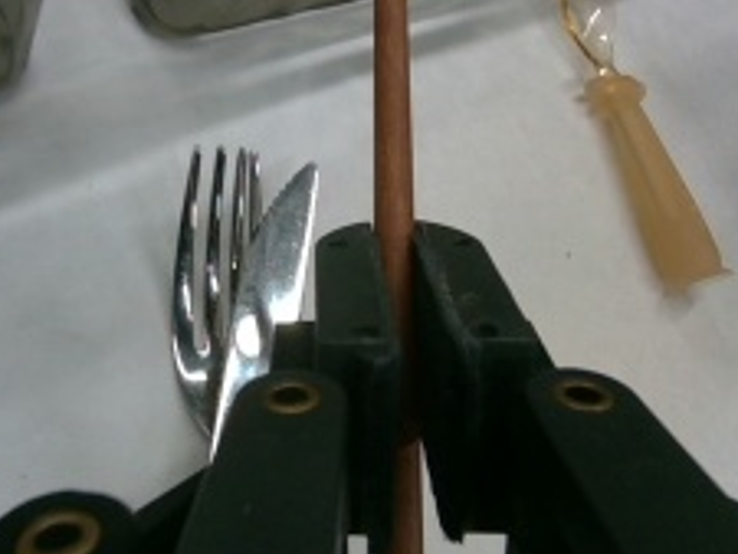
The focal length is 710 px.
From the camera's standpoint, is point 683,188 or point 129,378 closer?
point 129,378

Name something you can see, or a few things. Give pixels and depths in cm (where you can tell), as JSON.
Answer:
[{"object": "fork", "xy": [214, 270], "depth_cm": 15.3}, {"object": "single brown chopstick", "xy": [391, 50]}]

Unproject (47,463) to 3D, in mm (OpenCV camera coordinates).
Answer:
(-59, 34, 129)

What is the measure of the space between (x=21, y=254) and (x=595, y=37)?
212 mm

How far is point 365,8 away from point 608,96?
93mm

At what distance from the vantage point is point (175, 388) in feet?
0.48

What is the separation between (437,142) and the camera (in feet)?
0.69

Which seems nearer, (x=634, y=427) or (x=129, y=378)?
(x=634, y=427)

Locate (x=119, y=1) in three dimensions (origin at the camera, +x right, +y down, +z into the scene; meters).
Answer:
(-0.061, -0.068, 0.168)

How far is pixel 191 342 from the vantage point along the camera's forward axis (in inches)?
5.88

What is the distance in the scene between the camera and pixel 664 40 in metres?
0.30

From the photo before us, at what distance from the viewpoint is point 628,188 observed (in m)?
0.25

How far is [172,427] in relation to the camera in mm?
143

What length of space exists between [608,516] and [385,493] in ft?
0.09

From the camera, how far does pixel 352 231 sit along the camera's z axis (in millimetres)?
112

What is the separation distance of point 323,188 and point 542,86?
0.10 metres

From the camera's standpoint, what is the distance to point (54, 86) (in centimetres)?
15.3

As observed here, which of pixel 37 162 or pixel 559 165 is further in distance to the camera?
pixel 559 165
